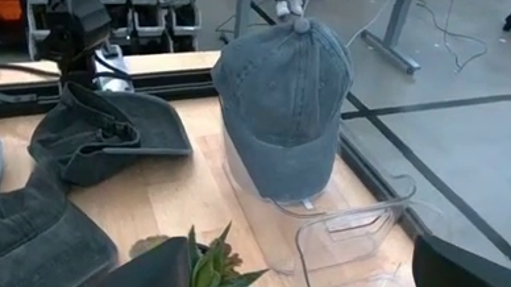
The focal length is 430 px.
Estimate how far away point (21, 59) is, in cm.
243.8
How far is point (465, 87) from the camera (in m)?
2.969
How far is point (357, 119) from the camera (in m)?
2.498
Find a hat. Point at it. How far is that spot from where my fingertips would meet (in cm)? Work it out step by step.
Where the fingertips would meet: pixel (298, 252), depth: about 10.9 cm
Hat: pixel (282, 107), depth: about 43.5 cm
Forward = object depth - fingertip depth = 43.5 - 10.9 = 32.6 cm
Right of the fingertips: about 1.5 cm
Down from the fingertips: about -9.3 cm
Straight-line distance = sqrt(forward^2 + right^2 + down^2) = sqrt(32.6^2 + 1.5^2 + (-9.3)^2) = 33.9 cm
